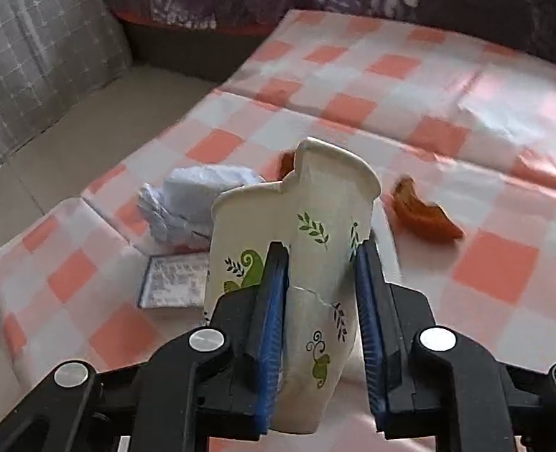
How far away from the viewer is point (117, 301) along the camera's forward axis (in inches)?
15.82

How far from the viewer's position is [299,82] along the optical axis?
0.559 m

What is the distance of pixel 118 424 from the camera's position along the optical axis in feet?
0.235

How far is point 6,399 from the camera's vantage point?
2.169 feet

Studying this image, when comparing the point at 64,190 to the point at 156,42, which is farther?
the point at 156,42

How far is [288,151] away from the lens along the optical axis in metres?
0.442

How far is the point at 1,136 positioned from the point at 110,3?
57.0cm

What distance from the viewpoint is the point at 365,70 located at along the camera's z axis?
0.541m

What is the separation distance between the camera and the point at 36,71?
1.227 meters

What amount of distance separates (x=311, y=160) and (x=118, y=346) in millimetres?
307

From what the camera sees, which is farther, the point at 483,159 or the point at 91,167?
the point at 91,167

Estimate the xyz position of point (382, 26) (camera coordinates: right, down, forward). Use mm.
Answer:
(159, -304, 617)

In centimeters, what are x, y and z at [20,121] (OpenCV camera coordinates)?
(-85.9, -30.1, 125.7)

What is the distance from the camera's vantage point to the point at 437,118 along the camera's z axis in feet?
1.454

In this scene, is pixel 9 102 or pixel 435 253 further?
pixel 9 102

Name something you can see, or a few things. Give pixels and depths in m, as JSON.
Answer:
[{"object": "small card", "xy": [174, 281], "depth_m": 0.376}]

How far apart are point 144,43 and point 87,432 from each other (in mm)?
1513

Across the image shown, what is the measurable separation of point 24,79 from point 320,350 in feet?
4.795
